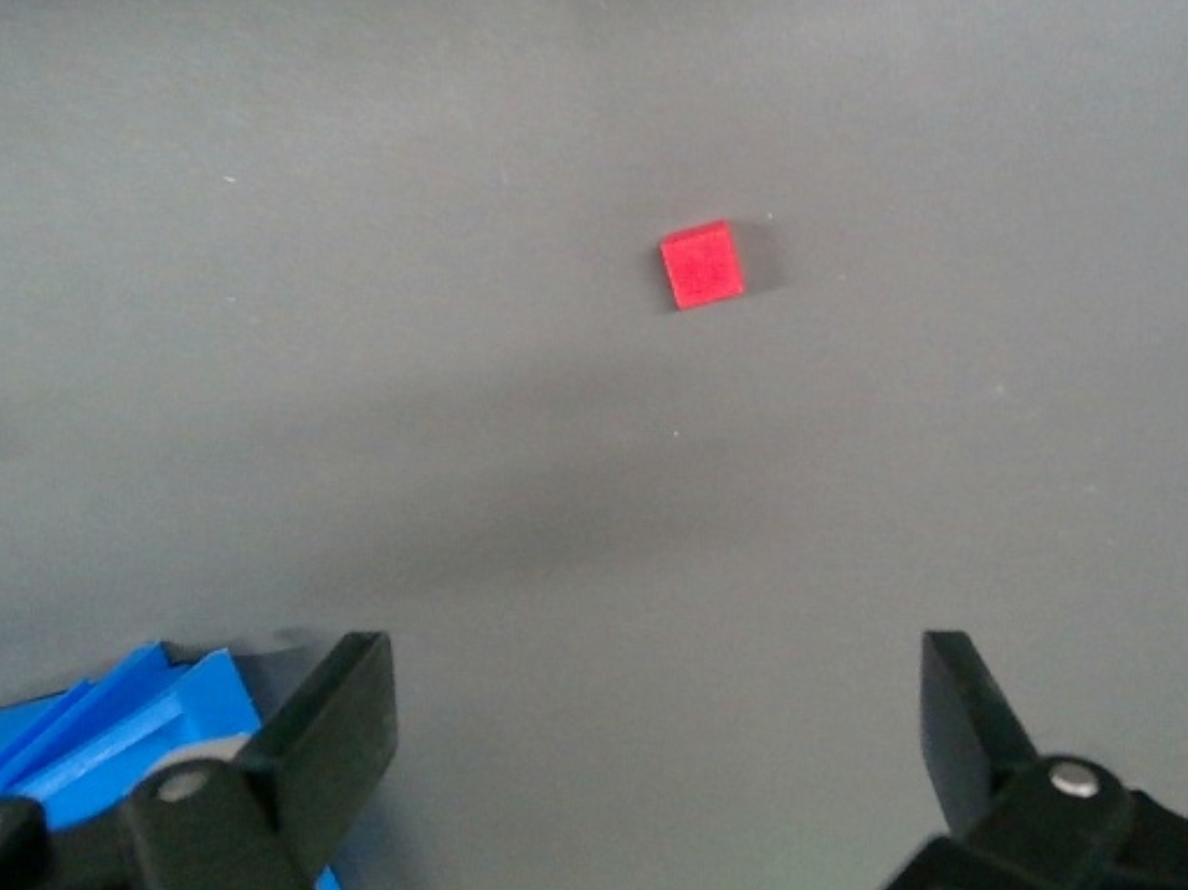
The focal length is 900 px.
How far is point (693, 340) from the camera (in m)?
0.521
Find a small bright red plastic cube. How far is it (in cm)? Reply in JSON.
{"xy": [700, 256], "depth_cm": 48.5}
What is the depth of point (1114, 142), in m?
0.484
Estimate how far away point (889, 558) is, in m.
0.553
